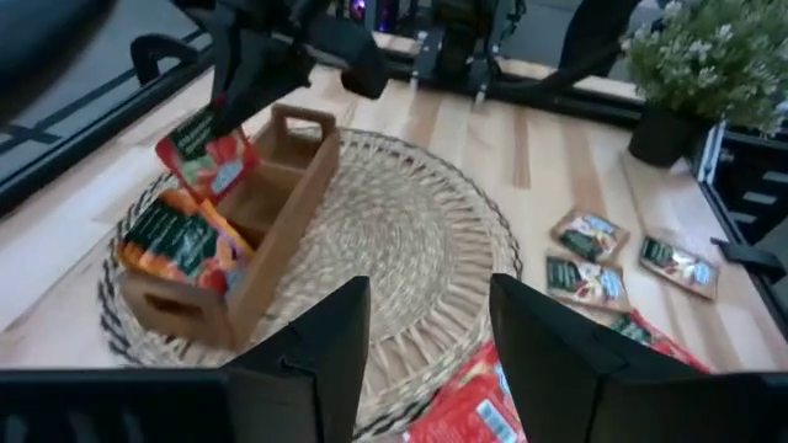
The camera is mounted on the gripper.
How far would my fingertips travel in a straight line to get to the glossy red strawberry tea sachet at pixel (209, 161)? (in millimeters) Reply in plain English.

The glossy red strawberry tea sachet at pixel (209, 161) sits 253 mm from the gripper's fingertips.

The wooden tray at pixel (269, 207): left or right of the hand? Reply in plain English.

To grasp the wooden tray at pixel (269, 207), the jaws have to slide left.

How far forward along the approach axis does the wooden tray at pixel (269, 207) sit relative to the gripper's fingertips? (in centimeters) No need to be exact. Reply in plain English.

The gripper's remaining advance to be level with the wooden tray at pixel (269, 207) is 28 cm.

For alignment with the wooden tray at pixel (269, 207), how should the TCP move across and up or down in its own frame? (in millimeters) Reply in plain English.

To center the wooden tray at pixel (269, 207) on the tool axis, the gripper moves 136 mm to the left and 62 mm down.

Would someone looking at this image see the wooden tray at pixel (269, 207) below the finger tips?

No.

